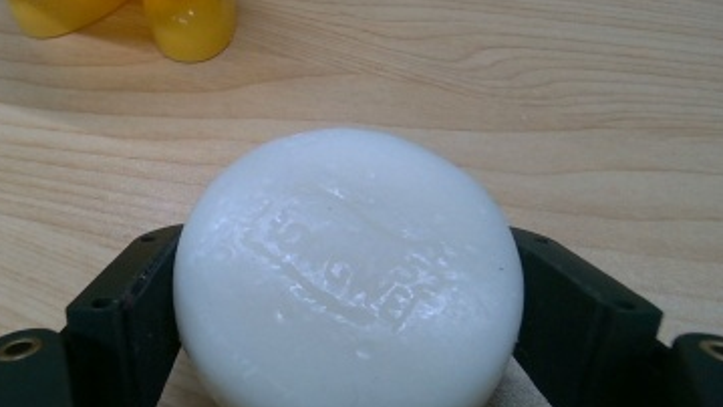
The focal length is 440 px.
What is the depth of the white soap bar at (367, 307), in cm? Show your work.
Physical size ≈ 6.0 cm
Edge pixels: (189, 218), (500, 374)
Size in the image = √((500 − 189)² + (374 − 218)²) = 348 px
Depth = focal length × physical size / size in the image = 440 × 6.0 / 348 = 7.6 cm
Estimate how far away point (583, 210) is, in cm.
12.1
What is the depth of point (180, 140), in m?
0.14
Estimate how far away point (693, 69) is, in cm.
14.5
